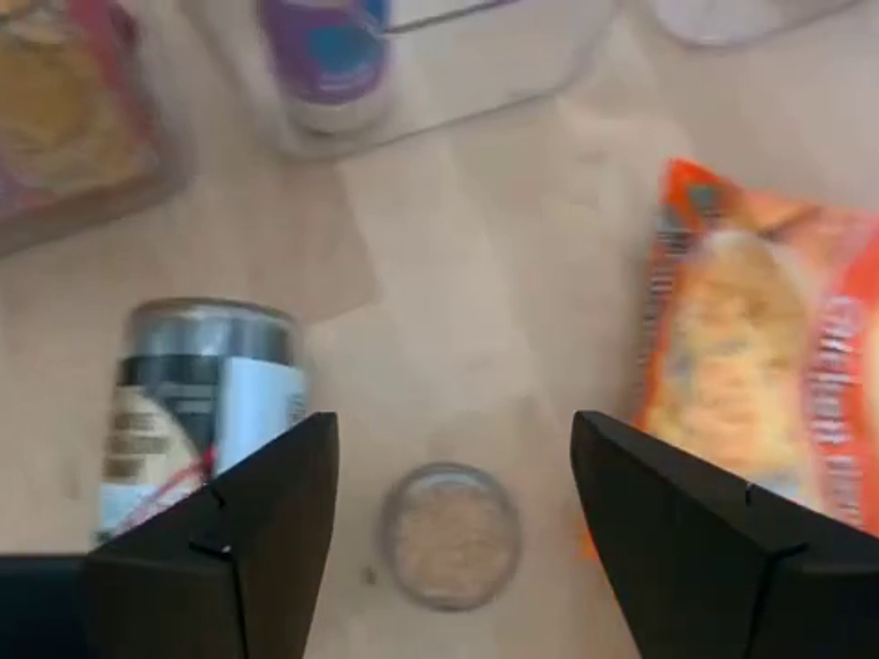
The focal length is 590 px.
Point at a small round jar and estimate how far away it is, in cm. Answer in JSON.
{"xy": [449, 533], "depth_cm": 20.2}
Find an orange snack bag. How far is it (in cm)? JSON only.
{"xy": [815, 368], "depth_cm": 17.3}
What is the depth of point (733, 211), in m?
0.190
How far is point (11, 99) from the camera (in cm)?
15.1
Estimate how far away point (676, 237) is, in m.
0.205
